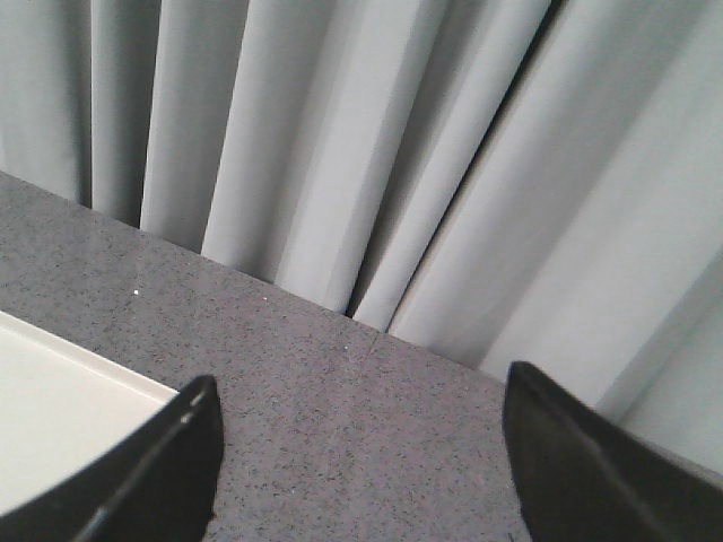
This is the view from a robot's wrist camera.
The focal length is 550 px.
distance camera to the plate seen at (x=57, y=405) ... 0.433 meters
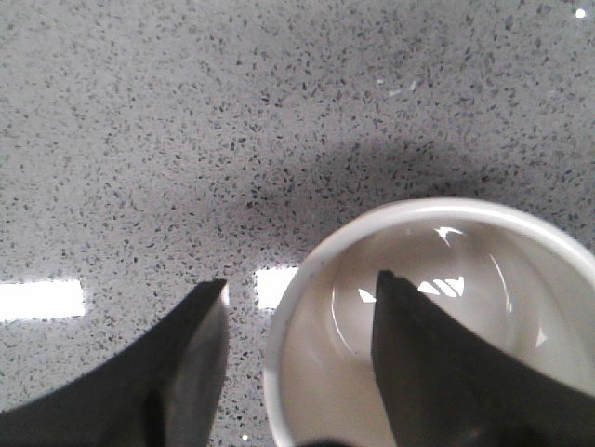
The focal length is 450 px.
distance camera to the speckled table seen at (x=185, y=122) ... 0.216 meters
